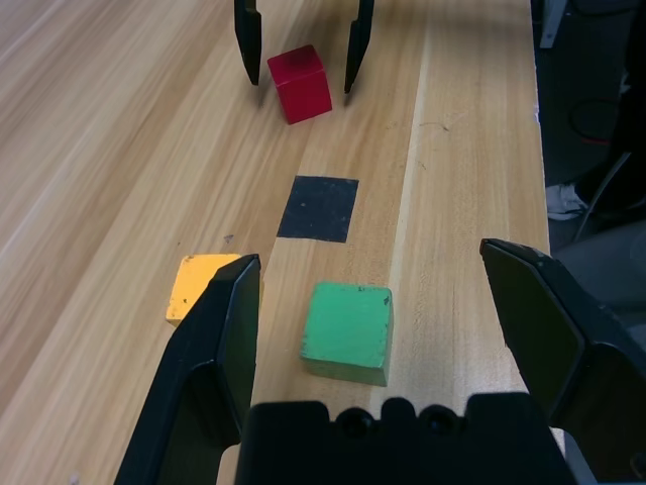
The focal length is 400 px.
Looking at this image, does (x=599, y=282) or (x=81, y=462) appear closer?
(x=81, y=462)

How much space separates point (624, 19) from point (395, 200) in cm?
180.1

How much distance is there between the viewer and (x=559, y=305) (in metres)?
0.083

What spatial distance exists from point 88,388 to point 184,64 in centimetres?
32.7

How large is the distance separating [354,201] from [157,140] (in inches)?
7.63

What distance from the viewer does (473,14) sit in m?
0.374

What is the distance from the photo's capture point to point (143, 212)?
1.013 feet

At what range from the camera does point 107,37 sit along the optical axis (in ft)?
1.540

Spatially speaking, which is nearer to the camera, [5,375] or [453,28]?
[5,375]

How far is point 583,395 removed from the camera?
79mm

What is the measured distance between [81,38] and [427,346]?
532 mm

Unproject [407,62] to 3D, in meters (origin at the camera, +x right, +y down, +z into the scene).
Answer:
(0.074, -0.163, 0.353)

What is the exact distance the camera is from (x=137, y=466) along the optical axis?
0.060 meters

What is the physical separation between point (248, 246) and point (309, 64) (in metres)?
0.154

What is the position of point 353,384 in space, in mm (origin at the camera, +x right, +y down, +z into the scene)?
(16, 74, 213)

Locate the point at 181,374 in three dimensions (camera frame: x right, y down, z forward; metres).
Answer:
(-0.026, 0.024, 0.074)

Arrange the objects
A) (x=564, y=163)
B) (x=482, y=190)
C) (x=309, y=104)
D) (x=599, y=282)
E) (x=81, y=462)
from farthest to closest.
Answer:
(x=564, y=163), (x=599, y=282), (x=309, y=104), (x=482, y=190), (x=81, y=462)

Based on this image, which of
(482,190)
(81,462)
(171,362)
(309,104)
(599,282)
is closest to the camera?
(171,362)

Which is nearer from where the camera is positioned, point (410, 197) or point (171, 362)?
point (171, 362)

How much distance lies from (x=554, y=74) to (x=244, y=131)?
4.795ft

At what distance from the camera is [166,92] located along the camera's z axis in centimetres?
39.1

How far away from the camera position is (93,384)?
238mm

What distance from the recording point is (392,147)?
0.993ft
